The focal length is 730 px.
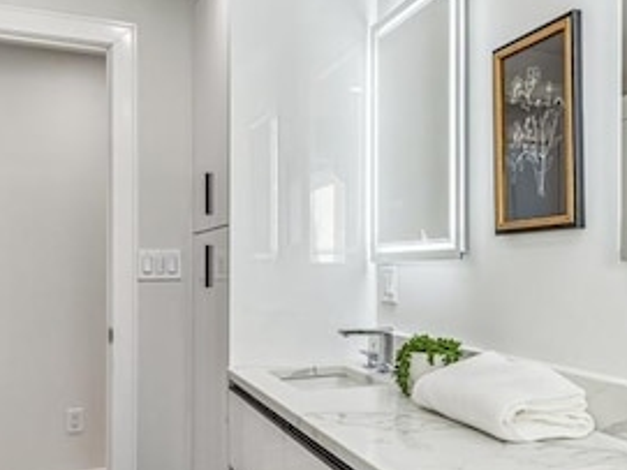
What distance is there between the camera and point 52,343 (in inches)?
145

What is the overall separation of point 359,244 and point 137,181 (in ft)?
3.15

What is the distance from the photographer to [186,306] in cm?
297

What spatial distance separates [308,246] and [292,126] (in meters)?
0.39

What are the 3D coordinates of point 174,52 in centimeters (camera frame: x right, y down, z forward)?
(-53, -71, 301)

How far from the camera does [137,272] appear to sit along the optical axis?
2895 millimetres

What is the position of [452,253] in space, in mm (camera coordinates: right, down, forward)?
(379, 51, 1930)

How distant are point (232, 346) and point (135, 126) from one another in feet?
3.42

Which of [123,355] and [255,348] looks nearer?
[255,348]

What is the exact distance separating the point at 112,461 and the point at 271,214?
3.88ft

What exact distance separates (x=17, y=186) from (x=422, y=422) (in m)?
2.76

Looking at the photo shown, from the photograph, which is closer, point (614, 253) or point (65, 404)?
point (614, 253)

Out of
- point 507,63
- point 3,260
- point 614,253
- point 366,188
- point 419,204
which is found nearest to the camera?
point 614,253

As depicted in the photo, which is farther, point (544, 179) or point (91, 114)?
point (91, 114)

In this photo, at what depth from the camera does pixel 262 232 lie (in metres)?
2.39

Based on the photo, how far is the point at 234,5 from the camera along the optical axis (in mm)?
2380

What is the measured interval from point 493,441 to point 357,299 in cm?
118

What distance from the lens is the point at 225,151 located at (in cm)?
242

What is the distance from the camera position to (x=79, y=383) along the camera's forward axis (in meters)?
3.69

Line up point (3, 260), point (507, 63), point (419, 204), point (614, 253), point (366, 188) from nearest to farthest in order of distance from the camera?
point (614, 253), point (507, 63), point (419, 204), point (366, 188), point (3, 260)

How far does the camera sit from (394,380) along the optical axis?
1.99 meters

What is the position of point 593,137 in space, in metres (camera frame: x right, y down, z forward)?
(0.57, -0.20, 1.43)

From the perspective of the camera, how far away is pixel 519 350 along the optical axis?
165 cm
